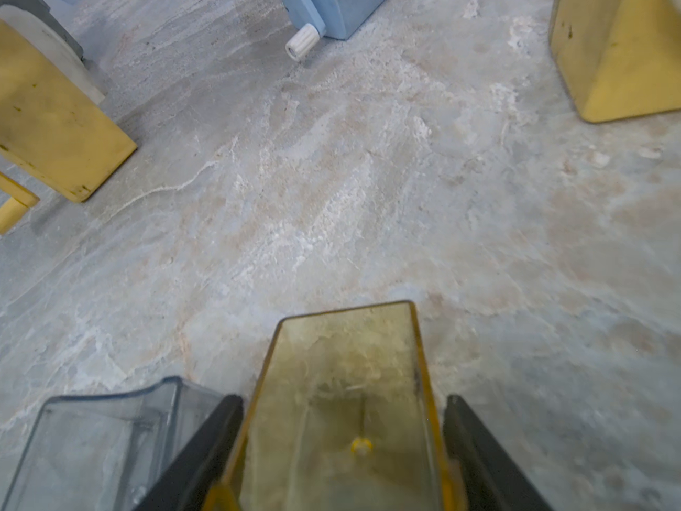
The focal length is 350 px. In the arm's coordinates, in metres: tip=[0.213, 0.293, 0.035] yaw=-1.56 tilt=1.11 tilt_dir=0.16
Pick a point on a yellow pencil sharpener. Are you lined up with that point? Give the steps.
Yellow pencil sharpener: at (9, 96)
Spot straight below the gripper: (373, 427)
Offset right in the picture ≈ -0.165 m
Offset up in the picture ≈ 0.133 m
Picture right, in the arm's axes = (cos(yaw), sin(yaw)) = (cos(-1.56), sin(-1.56)) = (0.011, -1.000)
Picture up, in the arm's axes = (-sin(yaw), cos(yaw)) = (1.000, 0.011)
Move = offset right × picture right + offset up × picture up = -0.165 × (0.011, -1.000) + 0.133 × (1.000, 0.011) = (0.131, 0.166) m
Target = tip + move = (0.213, 0.293) + (0.131, 0.166) = (0.344, 0.459) m
Distance to move = √(0.131² + 0.166²) = 0.211 m
Lined up (within 0.02 m)? 0.211 ≥ 0.02, so no
